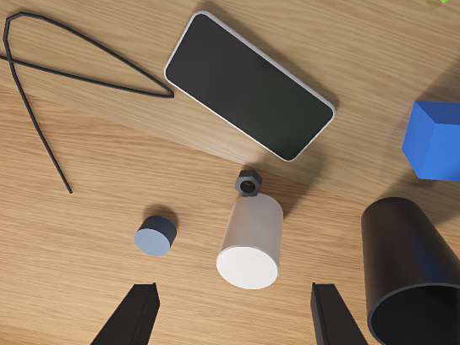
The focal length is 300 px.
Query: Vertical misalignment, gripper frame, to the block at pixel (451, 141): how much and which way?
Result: 0.009 metres up
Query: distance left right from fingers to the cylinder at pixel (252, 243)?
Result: 0.005 metres to the right
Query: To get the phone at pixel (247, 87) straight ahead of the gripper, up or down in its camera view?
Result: up
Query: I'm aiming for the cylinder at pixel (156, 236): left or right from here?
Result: left
